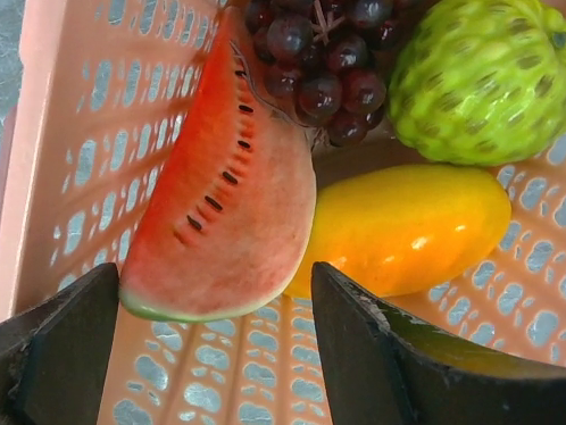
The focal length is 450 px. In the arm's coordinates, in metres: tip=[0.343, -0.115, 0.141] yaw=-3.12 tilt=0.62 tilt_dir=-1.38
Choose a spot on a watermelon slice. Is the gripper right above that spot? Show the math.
Watermelon slice: pixel (221, 238)
Spot straight below the gripper: (215, 264)
Error right in the picture ≈ 0.001 m
Error up in the picture ≈ 0.007 m
Picture right, in the arm's axes = (cos(yaw), sin(yaw)) = (cos(-3.12), sin(-3.12)) = (-1.000, -0.022)
Picture up, in the arm's axes = (-sin(yaw), cos(yaw)) = (0.022, -1.000)
Move = error right × picture right + error up × picture up = 0.001 × (-1.000, -0.022) + 0.007 × (0.022, -1.000) = (-0.001, -0.007) m
Goal = tip + move = (0.343, -0.115) + (-0.001, -0.007) = (0.342, -0.122) m
Length of the move = √((-0.001)² + (-0.007)²) = 0.007 m
Lined up (within 0.02 m)? 0.007 < 0.02, so yes
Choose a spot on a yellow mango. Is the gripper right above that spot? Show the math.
Yellow mango: pixel (402, 227)
Spot straight below the gripper: (215, 264)
Error right in the picture ≈ 0.077 m
Error up in the picture ≈ 0.000 m
Picture right, in the arm's axes = (cos(yaw), sin(yaw)) = (cos(-3.12), sin(-3.12)) = (-1.000, -0.022)
Picture up, in the arm's axes = (-sin(yaw), cos(yaw)) = (0.022, -1.000)
Move = error right × picture right + error up × picture up = 0.077 × (-1.000, -0.022) + 0.000 × (0.022, -1.000) = (-0.077, -0.002) m
Goal = tip + move = (0.343, -0.115) + (-0.077, -0.002) = (0.266, -0.117) m
Length of the move = √((-0.077)² + (-0.002)²) = 0.077 m
Lined up (within 0.02 m)? 0.077 ≥ 0.02, so no
